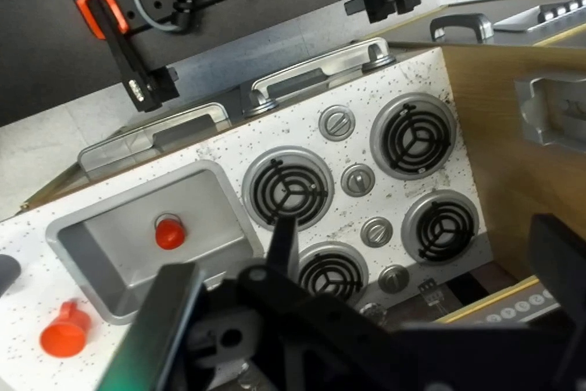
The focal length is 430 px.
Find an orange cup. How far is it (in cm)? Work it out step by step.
Pixel: (63, 339)
Edge pixels: (52, 321), (85, 345)
Size in pixels = sqrt((85 - 52)^2 + (345 - 321)^2) = 41 px
True size ≈ 5.3 cm
Distance = focal length * true size / size in pixels = 430 * 5.3 / 41 = 55.6 cm
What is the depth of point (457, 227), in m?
0.76
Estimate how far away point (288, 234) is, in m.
0.14
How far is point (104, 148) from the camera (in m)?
0.67
